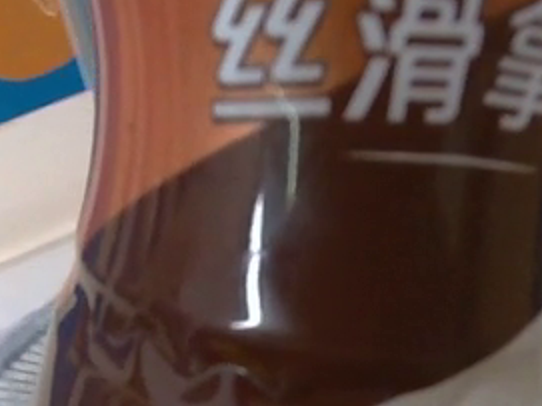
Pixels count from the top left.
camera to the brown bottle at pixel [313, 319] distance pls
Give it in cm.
5.6 cm

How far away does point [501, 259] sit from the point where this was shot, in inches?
2.4 in

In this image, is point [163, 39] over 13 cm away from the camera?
Nope

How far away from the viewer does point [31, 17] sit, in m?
0.727 m

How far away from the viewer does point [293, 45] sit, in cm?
5.7 cm

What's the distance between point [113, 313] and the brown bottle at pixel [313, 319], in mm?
16 mm

